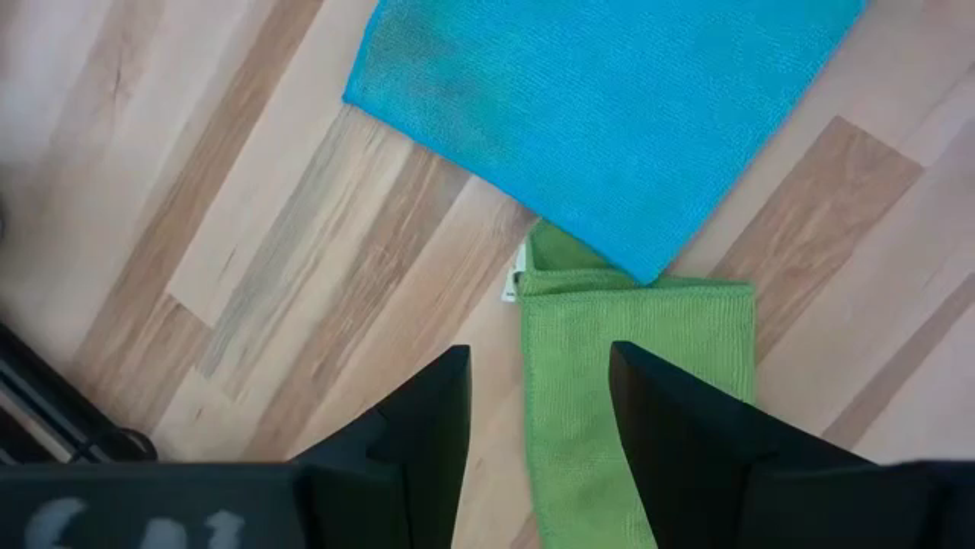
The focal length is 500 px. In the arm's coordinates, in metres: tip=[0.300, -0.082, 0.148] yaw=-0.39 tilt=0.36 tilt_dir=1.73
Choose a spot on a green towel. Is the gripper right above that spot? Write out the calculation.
Green towel: at (681, 317)
Going straight down, the gripper lands at: (568, 305)
Offset right in the picture ~ 0.054 m
Offset up in the picture ~ -0.005 m
Picture right, in the arm's axes = (cos(yaw), sin(yaw)) = (cos(-0.39), sin(-0.39)) = (0.925, -0.380)
Picture up, in the arm's axes = (-sin(yaw), cos(yaw)) = (0.380, 0.925)
Move = offset right * picture right + offset up * picture up = 0.054 * (0.925, -0.380) + (-0.005) * (0.380, 0.925) = (0.048, -0.025) m
Goal = tip + move = (0.300, -0.082) + (0.048, -0.025) = (0.348, -0.107) m
Length of the move = sqrt(0.048**2 + (-0.025)**2) = 0.054 m
Lined up (within 0.02 m)? 0.054 >= 0.02, so no
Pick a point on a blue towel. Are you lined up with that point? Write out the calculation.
Blue towel: at (607, 104)
Going straight down, the gripper lands at: (568, 305)
Offset right in the picture ~ 0.018 m
Offset up in the picture ~ 0.100 m
Picture right, in the arm's axes = (cos(yaw), sin(yaw)) = (cos(-0.39), sin(-0.39)) = (0.925, -0.380)
Picture up, in the arm's axes = (-sin(yaw), cos(yaw)) = (0.380, 0.925)
Move = offset right * picture right + offset up * picture up = 0.018 * (0.925, -0.380) + 0.100 * (0.380, 0.925) = (0.055, 0.086) m
Goal = tip + move = (0.300, -0.082) + (0.055, 0.086) = (0.355, 0.004) m
Length of the move = sqrt(0.055**2 + 0.086**2) = 0.102 m
Lined up (within 0.02 m)? 0.102 >= 0.02, so no
